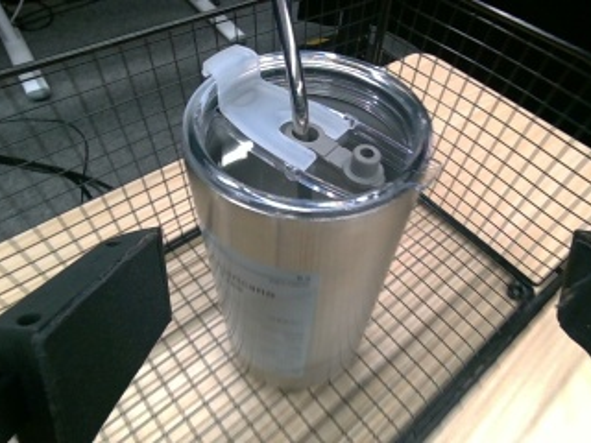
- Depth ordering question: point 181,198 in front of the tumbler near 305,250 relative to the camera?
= no
